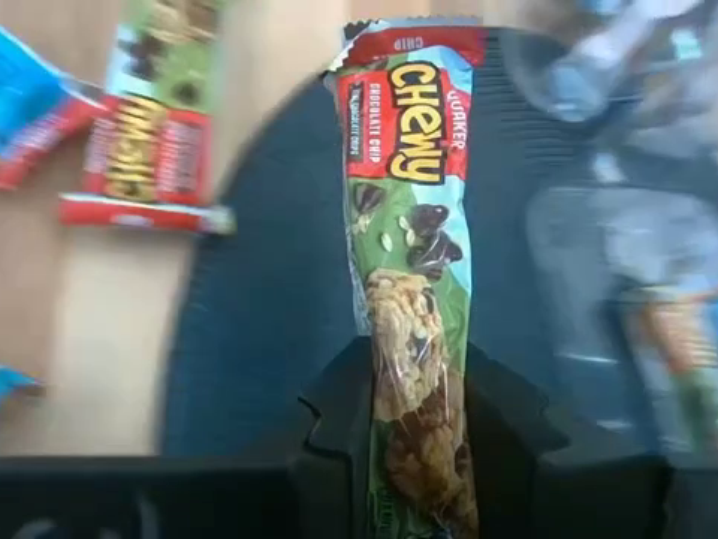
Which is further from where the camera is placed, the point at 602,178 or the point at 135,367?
the point at 602,178

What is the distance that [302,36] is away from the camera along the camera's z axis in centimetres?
19.0

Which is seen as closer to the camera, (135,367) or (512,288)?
(135,367)

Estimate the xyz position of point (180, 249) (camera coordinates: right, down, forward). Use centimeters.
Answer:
(-5.3, -0.6, 14.2)

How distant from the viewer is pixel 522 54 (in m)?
0.247

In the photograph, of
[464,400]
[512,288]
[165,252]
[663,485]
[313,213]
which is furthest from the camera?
[512,288]

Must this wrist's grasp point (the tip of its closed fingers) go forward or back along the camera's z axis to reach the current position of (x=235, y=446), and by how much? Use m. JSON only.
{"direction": "forward", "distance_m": 0.021}

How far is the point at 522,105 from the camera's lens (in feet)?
0.766

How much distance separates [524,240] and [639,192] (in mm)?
95

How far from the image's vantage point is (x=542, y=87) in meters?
0.245

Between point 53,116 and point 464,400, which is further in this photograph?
point 53,116

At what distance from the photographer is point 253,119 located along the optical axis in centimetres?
16.8

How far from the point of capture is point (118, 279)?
0.133 metres

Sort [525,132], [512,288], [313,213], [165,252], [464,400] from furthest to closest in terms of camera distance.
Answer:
[525,132]
[512,288]
[313,213]
[165,252]
[464,400]

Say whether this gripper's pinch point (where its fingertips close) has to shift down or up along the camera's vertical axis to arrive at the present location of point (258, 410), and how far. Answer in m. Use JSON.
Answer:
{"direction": "down", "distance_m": 0.021}

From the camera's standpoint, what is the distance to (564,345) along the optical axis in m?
0.195

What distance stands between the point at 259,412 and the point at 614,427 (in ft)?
0.470

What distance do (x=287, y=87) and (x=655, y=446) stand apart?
205 millimetres

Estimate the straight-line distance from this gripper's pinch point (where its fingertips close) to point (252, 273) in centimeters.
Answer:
6.1

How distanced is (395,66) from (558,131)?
0.160 metres

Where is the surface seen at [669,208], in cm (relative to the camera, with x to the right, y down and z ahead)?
(16.7, -3.3, 26.0)

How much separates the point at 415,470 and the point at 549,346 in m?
0.131

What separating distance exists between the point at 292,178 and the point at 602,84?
204 mm

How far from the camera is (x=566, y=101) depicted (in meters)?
0.251

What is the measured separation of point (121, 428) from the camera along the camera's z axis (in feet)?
0.398

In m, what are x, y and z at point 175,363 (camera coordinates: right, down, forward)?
(-0.050, 0.026, 0.131)

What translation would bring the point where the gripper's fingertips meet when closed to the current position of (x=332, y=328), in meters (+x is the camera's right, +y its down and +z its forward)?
(-0.018, 0.000, 0.045)
